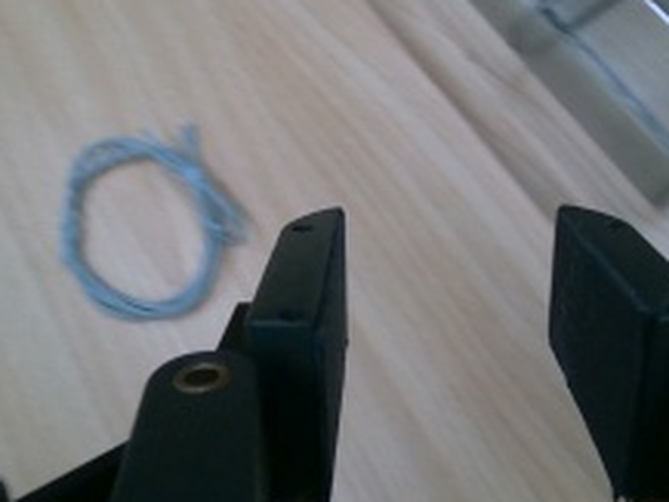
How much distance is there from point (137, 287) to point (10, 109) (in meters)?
0.081

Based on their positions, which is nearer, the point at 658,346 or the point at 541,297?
the point at 658,346

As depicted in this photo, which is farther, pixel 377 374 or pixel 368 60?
pixel 368 60

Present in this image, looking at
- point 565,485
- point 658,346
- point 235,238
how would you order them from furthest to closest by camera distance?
point 235,238
point 565,485
point 658,346

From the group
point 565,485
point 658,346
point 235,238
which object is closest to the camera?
point 658,346

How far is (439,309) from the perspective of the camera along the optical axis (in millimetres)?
191

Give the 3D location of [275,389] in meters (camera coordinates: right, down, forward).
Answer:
(-0.006, 0.015, 0.075)

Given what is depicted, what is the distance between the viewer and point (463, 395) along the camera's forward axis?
7.26 inches

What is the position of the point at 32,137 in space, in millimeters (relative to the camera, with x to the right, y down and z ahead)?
(-100, -38, 230)

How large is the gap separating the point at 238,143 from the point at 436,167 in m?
0.063

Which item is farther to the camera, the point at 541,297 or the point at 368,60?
the point at 368,60

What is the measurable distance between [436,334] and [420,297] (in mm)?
11

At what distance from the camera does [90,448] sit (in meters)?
0.202

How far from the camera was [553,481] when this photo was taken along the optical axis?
176mm

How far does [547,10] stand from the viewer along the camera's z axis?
0.204 meters

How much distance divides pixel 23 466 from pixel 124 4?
152 millimetres

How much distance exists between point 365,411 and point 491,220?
0.065m

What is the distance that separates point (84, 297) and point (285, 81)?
0.300 feet

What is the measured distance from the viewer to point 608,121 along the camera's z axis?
19.3 centimetres

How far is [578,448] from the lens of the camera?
0.578 feet

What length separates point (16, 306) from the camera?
0.216m

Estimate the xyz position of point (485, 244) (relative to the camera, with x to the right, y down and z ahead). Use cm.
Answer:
(4.4, -0.2, 19.2)

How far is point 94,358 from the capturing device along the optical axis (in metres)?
0.208
